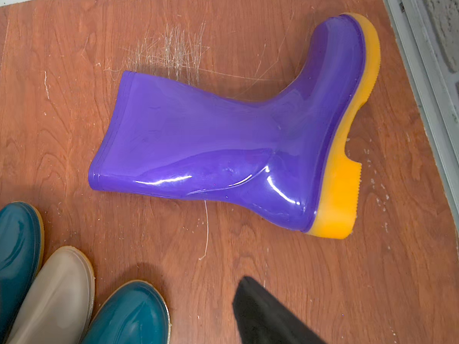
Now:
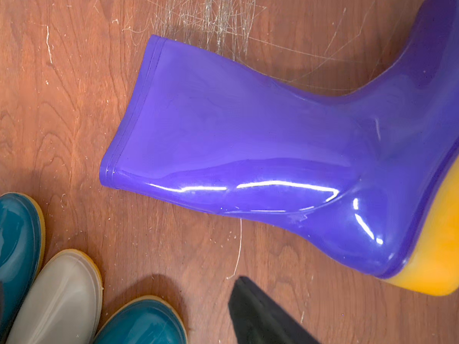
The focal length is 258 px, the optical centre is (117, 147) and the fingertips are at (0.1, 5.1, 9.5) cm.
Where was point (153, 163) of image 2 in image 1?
[131, 165]
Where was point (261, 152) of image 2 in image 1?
[209, 146]
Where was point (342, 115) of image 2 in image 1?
[262, 114]
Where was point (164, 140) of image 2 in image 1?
[138, 146]
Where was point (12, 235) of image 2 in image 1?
[15, 238]
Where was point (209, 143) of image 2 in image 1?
[172, 144]
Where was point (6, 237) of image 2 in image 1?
[9, 240]
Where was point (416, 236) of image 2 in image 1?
[319, 192]
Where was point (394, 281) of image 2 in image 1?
[314, 232]
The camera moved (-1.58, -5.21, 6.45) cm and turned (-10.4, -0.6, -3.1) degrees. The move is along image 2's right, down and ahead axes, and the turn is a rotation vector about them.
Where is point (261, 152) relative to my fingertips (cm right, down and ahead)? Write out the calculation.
Match in image 1: (209, 146)
Lens distortion: small
Corrected for the turn = (209, 146) rotated by (10.4, 0.6, 3.1) degrees = (215, 104)
Shift in y = 104 − 152 = -48 px
Pixels from centre = 104 − 147 = -43 px
Depth = (focal length × move down − pixels from centre × move ahead) / shift = (258 × (-5.21) − (-43) × 6.45) / (-48) = (-1344.18 − (-277.35)) / (-48) = -1066.83 / (-48) = 22.2 cm
Right of the camera = (x − centre x) × depth / focal length = (261 − 117) × 22.2 / 258 = 12.4 cm
Down from the camera = (y − centre y) × depth / focal length = (152 − 147) × 22.2 / 258 = 0.4 cm
Offset = (right, down, depth) − fingertips = (12.4, 0.4, 22.2) − (0.1, 5.1, 9.5) = (12.3, -4.7, 12.7) cm
Is that point where the fingertips would close? no
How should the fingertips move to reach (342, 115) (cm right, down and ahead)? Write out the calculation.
Match in image 1: (262, 114)
Lens distortion: small
Corrected for the turn = (262, 114) rotated by (10.4, 0.6, 3.1) degrees = (274, 73)
Shift in x = 274 − 342 = -68 px
Pixels from centre = 274 − 117 = 157 px
Depth = (focal length × move right − pixels from centre × move ahead) / shift = (258 × (-1.58) − 157 × 6.45) / (-68) = (-407.64 − 1012.65) / (-68) = -1420.29 / (-68) = 20.9 cm
Right of the camera ≈ 18.4 cm
Down from the camera ≈ -2.4 cm
Offset = (right, down, depth) − fingertips = (18.4, -2.4, 20.9) − (0.1, 5.1, 9.5) = (18.3, -7.5, 11.4) cm
Is that point where the fingertips would close? no
